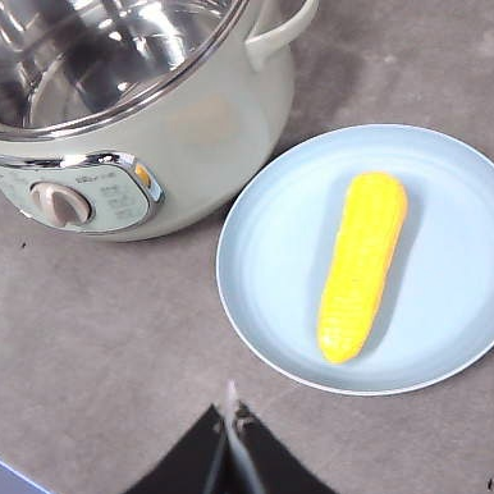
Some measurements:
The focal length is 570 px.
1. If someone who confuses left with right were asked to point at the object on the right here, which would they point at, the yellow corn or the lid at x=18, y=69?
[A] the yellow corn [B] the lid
[B]
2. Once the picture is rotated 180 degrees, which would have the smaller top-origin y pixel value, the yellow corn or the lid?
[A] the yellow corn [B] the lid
[A]
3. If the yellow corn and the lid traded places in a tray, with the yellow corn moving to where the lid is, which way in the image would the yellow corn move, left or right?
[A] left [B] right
[A]
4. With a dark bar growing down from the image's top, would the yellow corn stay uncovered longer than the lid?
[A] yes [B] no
[A]
